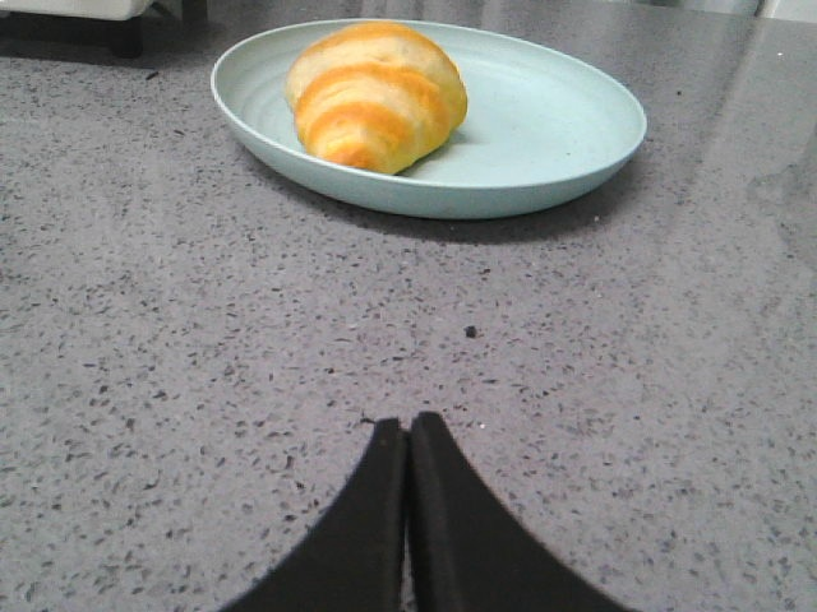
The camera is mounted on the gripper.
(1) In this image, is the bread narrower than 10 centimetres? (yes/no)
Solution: Yes.
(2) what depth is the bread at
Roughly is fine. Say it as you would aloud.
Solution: Twenty-six centimetres.
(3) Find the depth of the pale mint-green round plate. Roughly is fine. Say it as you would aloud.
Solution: Thirty-three centimetres.
